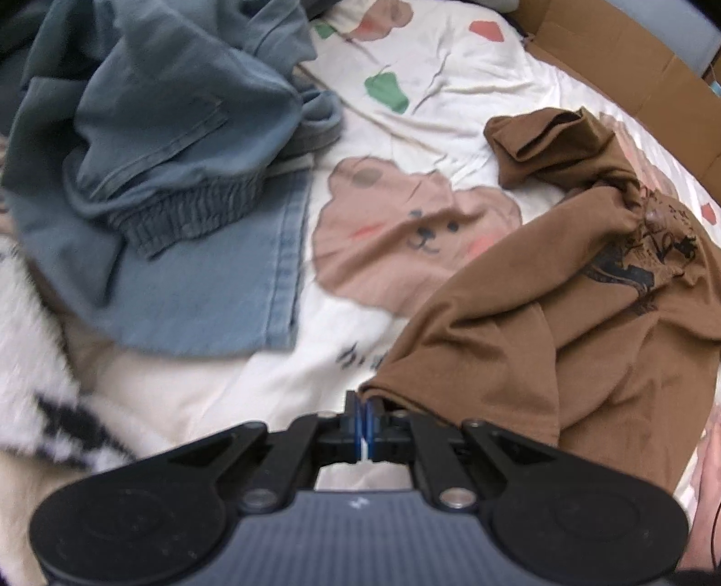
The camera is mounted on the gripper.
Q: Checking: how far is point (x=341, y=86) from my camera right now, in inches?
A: 13.6 in
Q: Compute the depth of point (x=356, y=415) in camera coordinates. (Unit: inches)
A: 4.2 in
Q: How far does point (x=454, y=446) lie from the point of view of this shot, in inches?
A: 3.1 in
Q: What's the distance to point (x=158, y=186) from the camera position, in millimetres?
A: 209 mm
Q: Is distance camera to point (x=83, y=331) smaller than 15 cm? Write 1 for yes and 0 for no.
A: 0
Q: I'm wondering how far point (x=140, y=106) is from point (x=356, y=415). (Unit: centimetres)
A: 25.9 cm
